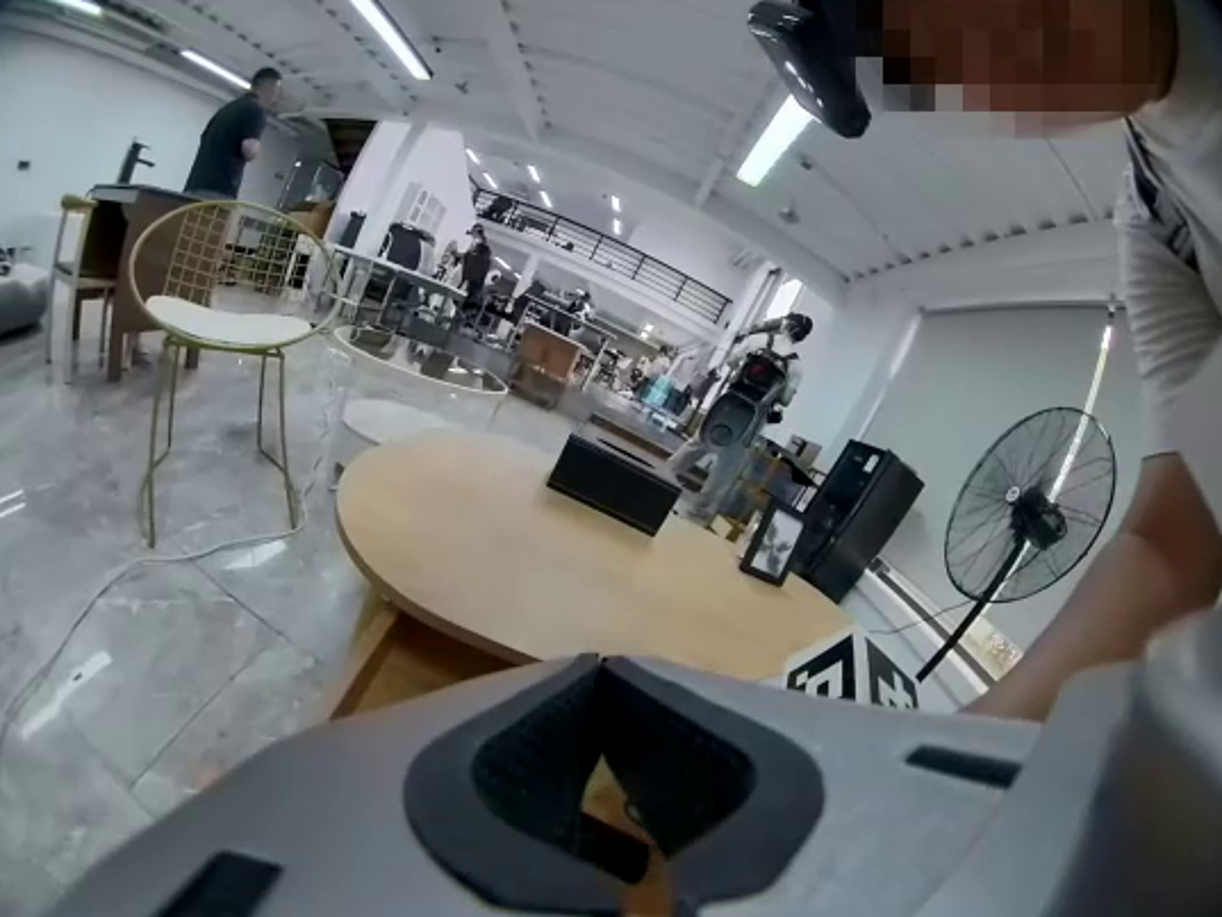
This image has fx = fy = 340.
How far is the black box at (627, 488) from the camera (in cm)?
55.5
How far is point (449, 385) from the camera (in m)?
0.893
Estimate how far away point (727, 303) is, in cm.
520.7
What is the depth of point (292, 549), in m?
0.681
